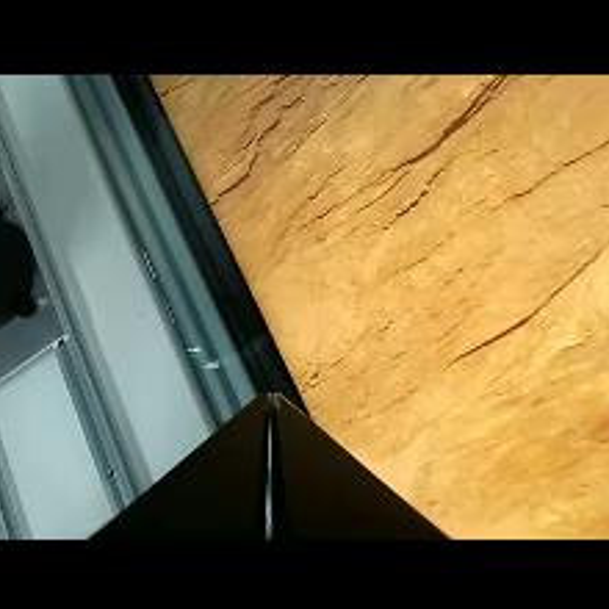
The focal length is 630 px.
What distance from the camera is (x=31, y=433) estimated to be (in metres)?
0.545

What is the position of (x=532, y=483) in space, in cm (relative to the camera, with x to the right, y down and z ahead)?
(13.7, 10.7, 38.5)

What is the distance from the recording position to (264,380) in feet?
1.518

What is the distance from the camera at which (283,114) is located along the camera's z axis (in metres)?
0.491

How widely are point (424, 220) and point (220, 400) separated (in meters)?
0.198

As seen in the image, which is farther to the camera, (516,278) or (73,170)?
(73,170)

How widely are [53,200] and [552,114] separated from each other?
0.415m

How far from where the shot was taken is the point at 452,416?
40.8cm

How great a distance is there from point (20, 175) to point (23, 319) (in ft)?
0.465

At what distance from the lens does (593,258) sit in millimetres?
387

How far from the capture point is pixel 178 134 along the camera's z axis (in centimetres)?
52.8

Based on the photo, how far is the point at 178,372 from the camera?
1.623 ft

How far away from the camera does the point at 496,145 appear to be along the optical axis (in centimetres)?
42.2

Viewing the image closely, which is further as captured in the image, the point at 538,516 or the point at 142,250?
the point at 142,250

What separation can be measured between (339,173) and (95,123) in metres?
0.244

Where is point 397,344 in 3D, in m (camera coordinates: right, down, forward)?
(0.062, 0.027, 0.429)

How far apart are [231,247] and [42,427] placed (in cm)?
23.6

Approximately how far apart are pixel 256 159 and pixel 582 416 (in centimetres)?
29.1

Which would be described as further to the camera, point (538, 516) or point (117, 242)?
point (117, 242)

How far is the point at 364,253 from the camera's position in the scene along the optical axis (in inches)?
17.63

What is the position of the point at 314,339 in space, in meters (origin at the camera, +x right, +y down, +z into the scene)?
(0.007, 0.025, 0.453)
